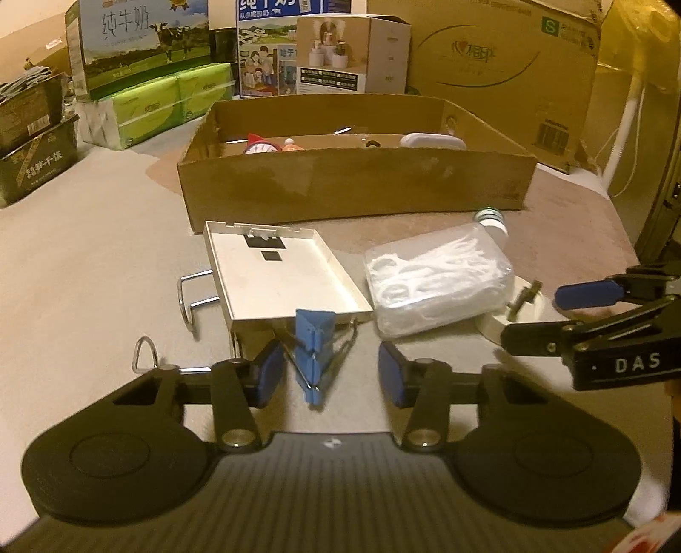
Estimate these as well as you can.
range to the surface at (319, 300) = 7in
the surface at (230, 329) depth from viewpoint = 6in
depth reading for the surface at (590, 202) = 13in
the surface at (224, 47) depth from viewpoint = 21in
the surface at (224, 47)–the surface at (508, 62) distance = 22in
